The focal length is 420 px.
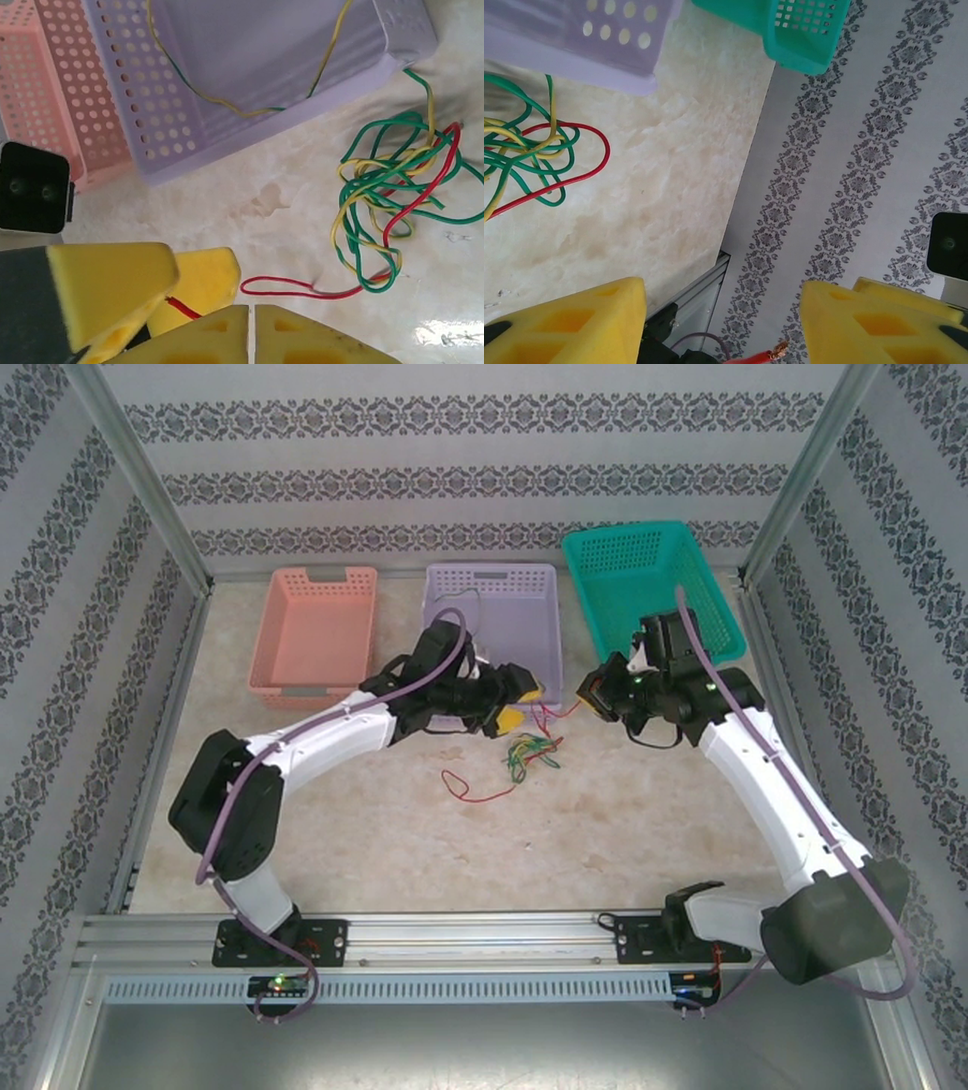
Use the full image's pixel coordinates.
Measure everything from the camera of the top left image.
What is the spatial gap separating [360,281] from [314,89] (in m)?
0.15

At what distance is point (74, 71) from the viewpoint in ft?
1.52

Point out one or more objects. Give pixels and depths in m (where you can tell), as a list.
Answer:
- pink basket [46, 56]
- lilac basket [261, 136]: 0.265 m
- yellow-green cable [230, 103]

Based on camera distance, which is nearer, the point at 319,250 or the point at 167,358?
the point at 167,358

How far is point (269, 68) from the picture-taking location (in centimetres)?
34.7

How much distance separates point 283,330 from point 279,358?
1.0cm

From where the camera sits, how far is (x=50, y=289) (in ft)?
0.44

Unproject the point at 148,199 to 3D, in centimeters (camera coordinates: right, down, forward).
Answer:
(-11.5, 2.2, 52.7)

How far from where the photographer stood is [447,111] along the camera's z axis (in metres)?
0.26

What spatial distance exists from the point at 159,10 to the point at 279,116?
242 mm

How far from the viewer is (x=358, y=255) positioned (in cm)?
31.2

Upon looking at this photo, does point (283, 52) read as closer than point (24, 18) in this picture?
Yes

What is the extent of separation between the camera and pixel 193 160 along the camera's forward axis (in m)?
0.32

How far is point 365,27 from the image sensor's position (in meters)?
0.28

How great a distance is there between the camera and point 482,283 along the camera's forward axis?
0.27 m

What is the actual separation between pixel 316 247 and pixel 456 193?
4.98 inches

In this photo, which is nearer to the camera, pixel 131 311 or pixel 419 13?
pixel 131 311

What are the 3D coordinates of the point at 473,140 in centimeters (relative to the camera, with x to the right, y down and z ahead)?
(14.1, -2.6, 25.2)
